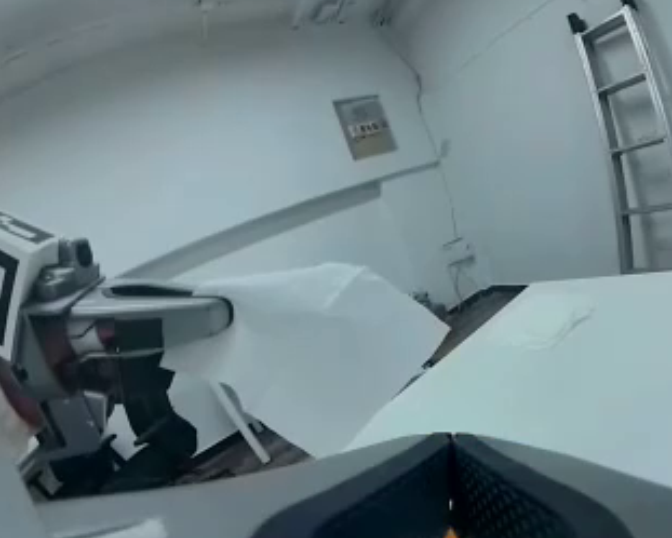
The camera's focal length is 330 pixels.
[request] Which object, the tissue located at column 320, row 314 or the ladder located at column 644, row 141, has more distance to the camera?
[reply] ladder
[request] What's the range from the camera to the point at column 526, row 191 (m)? Roughly is fine.
[reply] 2.0
[request] How far apart, point to point, are the tissue located at column 320, row 314 and the ladder located at column 644, row 141 (m)? Roughly is fine.
[reply] 1.7
[request] How far do you reckon the point at column 361, row 158 is from the point at column 526, row 191 (m)? Roughly is fine.
[reply] 1.3
